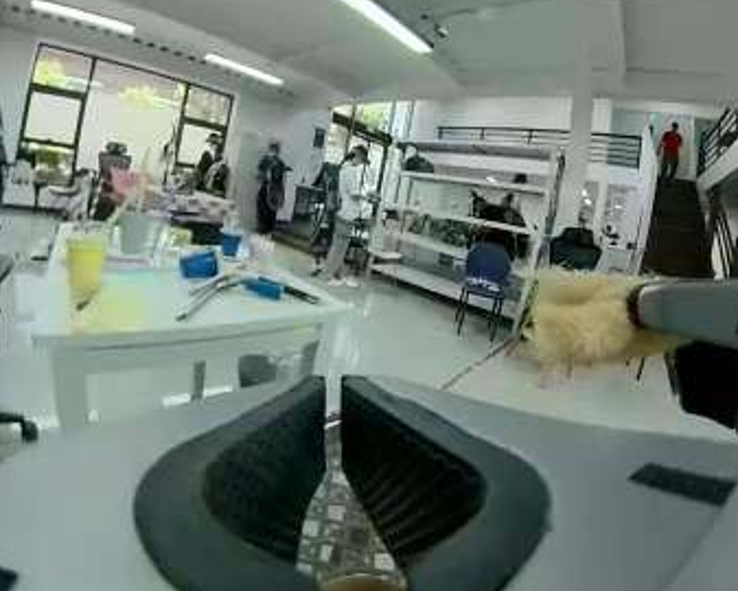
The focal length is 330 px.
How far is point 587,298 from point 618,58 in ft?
11.55

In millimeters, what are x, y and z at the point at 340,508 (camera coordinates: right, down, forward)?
(-30, 275, 406)

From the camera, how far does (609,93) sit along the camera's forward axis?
2.79 metres

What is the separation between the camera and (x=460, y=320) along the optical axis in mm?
3100

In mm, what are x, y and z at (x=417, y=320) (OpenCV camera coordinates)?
(449, 240, 3154)

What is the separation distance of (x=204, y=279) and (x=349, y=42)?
12.518 feet

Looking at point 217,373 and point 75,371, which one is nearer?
point 75,371

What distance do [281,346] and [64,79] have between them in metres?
5.34

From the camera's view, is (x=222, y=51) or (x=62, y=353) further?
(x=222, y=51)

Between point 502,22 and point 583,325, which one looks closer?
point 583,325

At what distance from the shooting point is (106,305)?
17.77 inches

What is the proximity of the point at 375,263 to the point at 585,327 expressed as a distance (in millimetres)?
4177

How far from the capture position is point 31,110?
2620 mm

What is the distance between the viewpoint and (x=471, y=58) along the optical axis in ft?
10.23

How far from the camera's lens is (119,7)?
6.749ft

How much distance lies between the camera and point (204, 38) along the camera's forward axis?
288.3 centimetres

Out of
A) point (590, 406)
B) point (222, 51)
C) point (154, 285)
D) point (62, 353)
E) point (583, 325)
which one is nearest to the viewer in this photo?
point (583, 325)

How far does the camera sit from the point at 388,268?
4279mm

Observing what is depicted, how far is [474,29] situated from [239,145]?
137.54 inches

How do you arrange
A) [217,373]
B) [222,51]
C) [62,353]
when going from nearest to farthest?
1. [62,353]
2. [217,373]
3. [222,51]

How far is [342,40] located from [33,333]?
4115mm

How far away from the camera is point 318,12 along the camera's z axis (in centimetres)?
250.1

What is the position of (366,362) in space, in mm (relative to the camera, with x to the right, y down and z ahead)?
(-12, 448, 2252)
